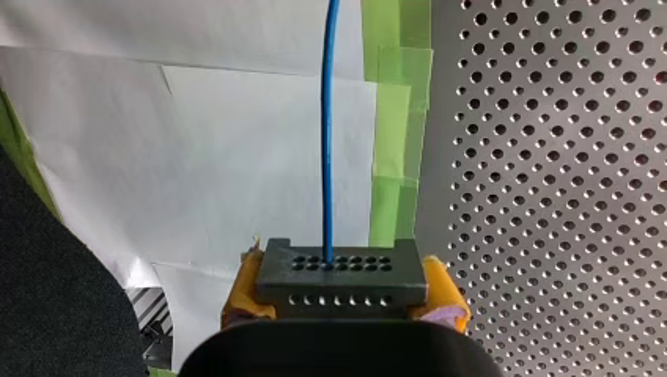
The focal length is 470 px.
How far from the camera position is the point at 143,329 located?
633 mm

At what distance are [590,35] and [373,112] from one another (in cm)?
15.9

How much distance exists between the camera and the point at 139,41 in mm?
423

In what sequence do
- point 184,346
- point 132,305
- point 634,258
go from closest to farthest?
point 634,258
point 132,305
point 184,346

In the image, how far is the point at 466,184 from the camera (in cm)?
39.2

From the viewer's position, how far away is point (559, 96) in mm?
341

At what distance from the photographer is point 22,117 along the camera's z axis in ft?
1.63

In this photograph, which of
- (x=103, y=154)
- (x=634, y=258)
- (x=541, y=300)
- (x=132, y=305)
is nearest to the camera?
(x=634, y=258)

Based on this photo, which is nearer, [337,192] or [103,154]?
[337,192]

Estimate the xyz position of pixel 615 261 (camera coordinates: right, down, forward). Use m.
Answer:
(0.230, 0.049, 0.391)

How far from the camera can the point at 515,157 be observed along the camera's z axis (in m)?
0.37

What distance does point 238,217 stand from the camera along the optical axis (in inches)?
19.47

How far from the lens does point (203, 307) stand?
0.59m

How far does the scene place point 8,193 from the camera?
497mm

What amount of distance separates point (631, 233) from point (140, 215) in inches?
18.94

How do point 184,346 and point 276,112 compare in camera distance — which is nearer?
point 276,112

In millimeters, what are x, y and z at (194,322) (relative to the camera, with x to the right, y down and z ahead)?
(-183, 157, 614)

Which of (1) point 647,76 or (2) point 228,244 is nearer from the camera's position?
(1) point 647,76

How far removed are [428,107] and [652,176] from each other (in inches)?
6.76

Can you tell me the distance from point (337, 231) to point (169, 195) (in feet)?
0.62

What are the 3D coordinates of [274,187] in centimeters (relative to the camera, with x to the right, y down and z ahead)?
(-5.9, -1.4, 45.7)

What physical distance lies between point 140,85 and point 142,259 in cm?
23.8

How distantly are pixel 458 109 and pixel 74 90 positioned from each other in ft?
1.19
